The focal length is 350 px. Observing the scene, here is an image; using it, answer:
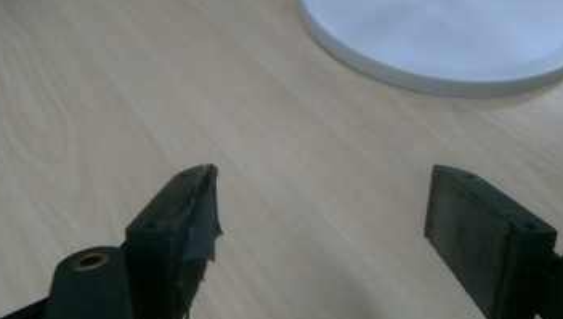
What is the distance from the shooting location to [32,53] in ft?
0.789

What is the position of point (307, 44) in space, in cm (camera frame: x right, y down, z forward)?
(1.7, -7.7, 23.1)

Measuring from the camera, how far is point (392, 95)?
203 mm

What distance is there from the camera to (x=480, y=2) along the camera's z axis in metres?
0.233

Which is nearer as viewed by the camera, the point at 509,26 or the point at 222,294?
the point at 222,294

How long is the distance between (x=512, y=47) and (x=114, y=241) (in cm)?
24.7

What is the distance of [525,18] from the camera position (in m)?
0.223

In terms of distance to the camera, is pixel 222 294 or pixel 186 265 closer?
pixel 186 265

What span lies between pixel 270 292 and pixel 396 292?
0.174 ft

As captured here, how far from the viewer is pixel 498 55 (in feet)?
0.673

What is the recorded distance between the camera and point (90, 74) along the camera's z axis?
22.7 cm

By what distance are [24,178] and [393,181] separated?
0.191 m

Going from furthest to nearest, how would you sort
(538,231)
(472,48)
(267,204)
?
1. (472,48)
2. (267,204)
3. (538,231)

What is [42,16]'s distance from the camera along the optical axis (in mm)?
263

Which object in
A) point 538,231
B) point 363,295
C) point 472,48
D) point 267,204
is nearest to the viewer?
point 538,231

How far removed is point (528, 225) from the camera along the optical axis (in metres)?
0.067

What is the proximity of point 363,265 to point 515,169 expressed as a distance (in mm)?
95

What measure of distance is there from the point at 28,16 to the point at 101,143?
0.149 m

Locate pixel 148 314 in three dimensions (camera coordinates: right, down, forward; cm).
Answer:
(-2.6, 3.1, 7.0)

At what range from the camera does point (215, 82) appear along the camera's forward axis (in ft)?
0.710

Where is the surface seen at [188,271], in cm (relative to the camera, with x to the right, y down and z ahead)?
(-2.0, 2.5, 7.6)

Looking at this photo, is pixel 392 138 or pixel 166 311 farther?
pixel 392 138

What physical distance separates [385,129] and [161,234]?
150 mm
